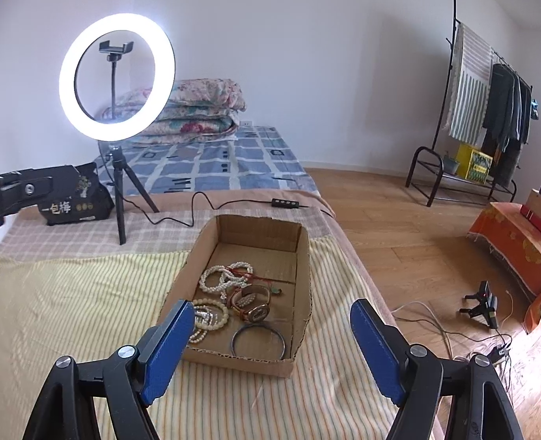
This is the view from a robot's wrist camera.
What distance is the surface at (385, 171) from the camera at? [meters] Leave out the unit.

1.906

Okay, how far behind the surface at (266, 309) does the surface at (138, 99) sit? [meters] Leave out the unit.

0.633

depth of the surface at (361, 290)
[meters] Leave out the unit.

0.378

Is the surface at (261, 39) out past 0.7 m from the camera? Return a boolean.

True

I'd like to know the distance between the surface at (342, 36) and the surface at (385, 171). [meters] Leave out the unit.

1.165

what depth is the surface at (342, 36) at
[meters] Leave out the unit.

1.277

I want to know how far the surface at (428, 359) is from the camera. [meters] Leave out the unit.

0.059

